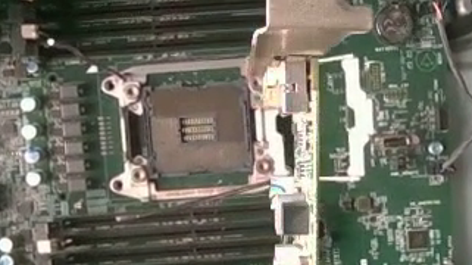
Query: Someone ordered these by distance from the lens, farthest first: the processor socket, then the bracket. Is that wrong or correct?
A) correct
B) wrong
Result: A
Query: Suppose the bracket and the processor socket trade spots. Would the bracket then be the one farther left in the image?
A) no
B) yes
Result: B
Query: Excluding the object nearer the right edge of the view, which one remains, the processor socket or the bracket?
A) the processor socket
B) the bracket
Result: A
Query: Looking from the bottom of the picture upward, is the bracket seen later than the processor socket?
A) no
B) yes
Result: B
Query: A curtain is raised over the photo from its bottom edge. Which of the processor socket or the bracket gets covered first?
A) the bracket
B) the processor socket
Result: B
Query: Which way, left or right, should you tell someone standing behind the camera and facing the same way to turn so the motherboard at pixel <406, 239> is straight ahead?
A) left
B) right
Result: B
